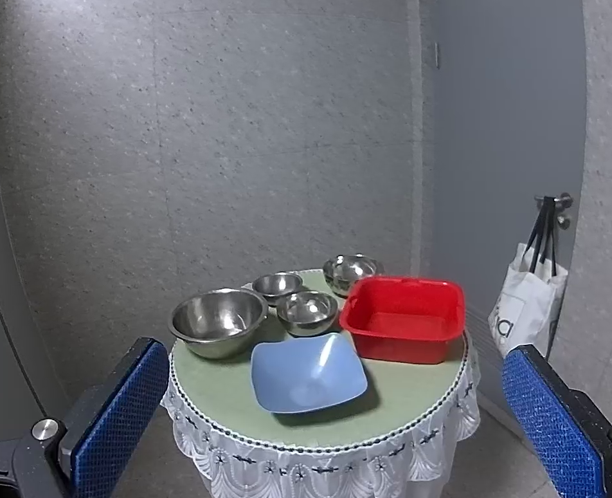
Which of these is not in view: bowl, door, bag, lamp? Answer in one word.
Lamp

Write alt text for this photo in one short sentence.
Several metal bowls, a blue dish and a red tub sit on a cloth-covered round table near a door.

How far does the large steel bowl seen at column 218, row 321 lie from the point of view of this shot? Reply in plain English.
The large steel bowl seen at column 218, row 321 sits about 96.8 cm away.

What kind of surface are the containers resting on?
A round table with a lace-edged cloth

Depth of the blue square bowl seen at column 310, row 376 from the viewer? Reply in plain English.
Roughly 75.0 cm from the viewpoint.

